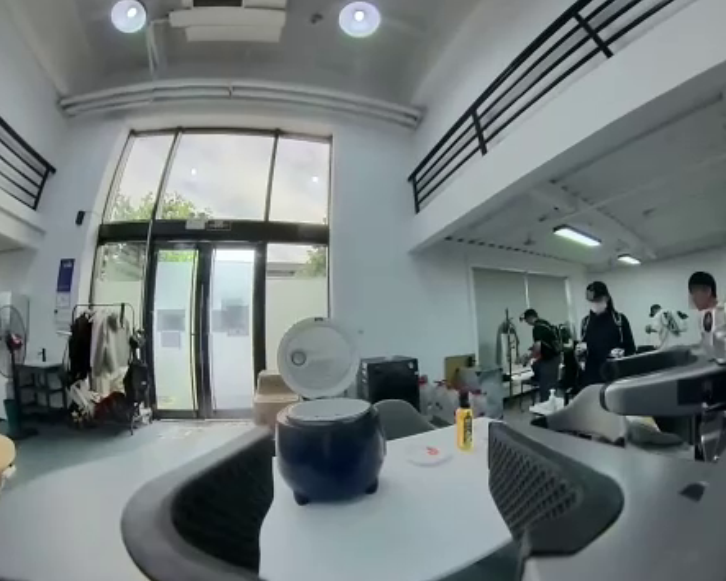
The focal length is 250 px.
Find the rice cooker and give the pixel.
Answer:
[331, 450]

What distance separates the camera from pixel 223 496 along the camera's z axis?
49mm

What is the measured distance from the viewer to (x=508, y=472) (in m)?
0.060

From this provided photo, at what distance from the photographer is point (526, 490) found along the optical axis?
5.0cm

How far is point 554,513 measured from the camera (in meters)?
0.037

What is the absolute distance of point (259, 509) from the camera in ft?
0.193
